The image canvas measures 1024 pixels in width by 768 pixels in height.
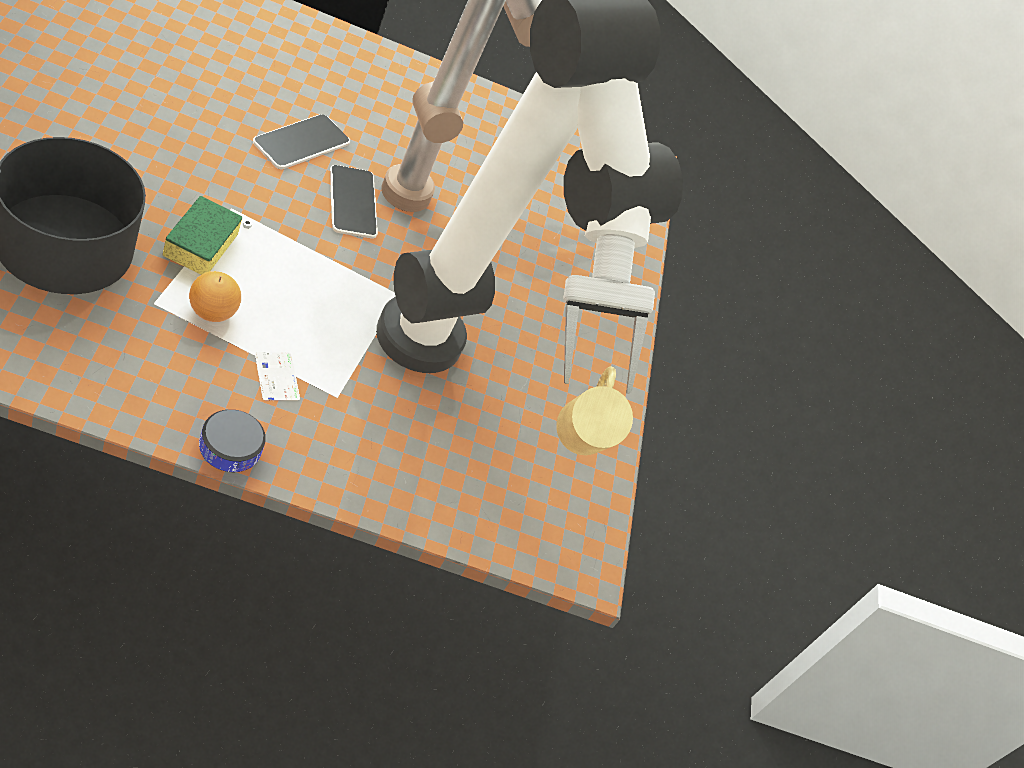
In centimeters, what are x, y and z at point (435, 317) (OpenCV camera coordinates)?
(-11.1, -9.6, 186.5)

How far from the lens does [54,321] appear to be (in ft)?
5.843

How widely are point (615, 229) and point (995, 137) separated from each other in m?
2.716

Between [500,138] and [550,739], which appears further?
[550,739]

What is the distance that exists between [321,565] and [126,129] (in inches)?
40.93

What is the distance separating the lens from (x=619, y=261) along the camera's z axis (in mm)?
1610

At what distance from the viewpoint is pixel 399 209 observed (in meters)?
2.158

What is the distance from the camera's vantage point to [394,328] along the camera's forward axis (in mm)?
1941

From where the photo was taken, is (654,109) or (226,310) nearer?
(226,310)

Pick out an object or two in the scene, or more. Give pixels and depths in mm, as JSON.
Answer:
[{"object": "phone", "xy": [301, 141], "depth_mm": 2165}, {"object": "sponge", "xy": [202, 235], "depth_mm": 1916}]

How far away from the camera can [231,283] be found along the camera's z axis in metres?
1.845

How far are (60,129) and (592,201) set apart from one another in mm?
910

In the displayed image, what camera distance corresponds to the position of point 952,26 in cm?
387.0

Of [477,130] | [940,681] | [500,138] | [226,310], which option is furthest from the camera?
[940,681]

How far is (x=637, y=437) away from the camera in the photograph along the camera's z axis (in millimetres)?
2025

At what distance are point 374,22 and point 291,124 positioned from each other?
125.1cm

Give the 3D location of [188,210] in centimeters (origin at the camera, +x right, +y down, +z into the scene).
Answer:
(-48.7, -26.1, 193.7)

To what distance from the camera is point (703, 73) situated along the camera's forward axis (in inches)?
172.14
